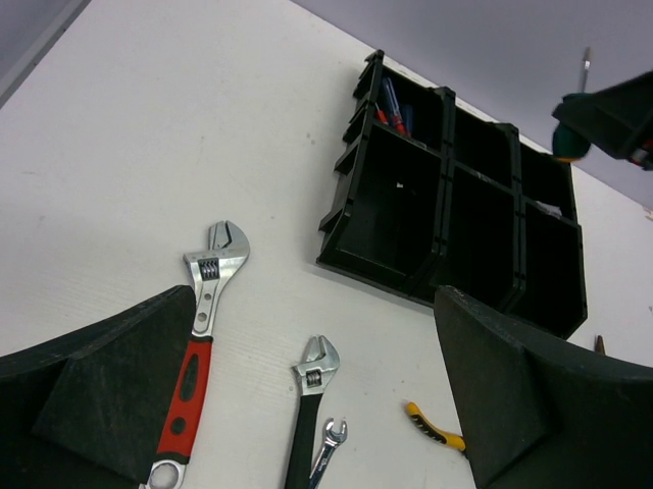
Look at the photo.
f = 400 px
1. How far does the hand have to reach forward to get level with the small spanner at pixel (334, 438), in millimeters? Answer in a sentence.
Depth-wise, along the approach, the small spanner at pixel (334, 438) lies in front of the fingers by 23 millimeters.
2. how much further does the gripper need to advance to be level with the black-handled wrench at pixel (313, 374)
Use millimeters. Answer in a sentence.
Only counting the approach direction, the black-handled wrench at pixel (313, 374) is forward of the fingertip plane by 76 millimeters.
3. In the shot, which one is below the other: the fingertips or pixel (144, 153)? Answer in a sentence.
In the shot, the fingertips are below pixel (144, 153).
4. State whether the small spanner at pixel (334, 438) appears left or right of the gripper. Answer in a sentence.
Relative to my fingers, the small spanner at pixel (334, 438) is on my right.
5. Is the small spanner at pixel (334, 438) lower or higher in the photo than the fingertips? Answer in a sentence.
In the photo, the small spanner at pixel (334, 438) appears lower than the fingertips.
